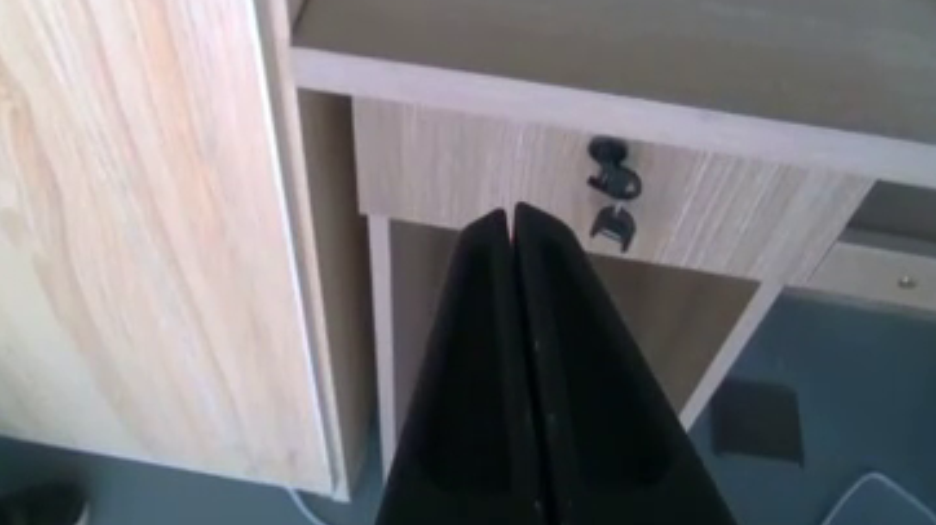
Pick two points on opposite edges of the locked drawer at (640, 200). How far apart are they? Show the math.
Physical size ~ 27.2 cm
Edges: (357, 155), (837, 232)
Size in pixels = sqrt((837 - 357)**2 + (232 - 155)**2) = 486 px
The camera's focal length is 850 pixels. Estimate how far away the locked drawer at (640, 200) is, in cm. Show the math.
Depth = focal length * physical size / size in pixels = 850 * 27.2 / 486 = 47.6 cm
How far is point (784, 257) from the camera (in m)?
0.49
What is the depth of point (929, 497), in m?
1.00
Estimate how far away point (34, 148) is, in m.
0.48
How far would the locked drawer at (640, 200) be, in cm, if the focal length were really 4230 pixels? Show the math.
Depth = focal length * physical size / size in pixels = 4230 * 27.2 / 486 = 236.7 cm
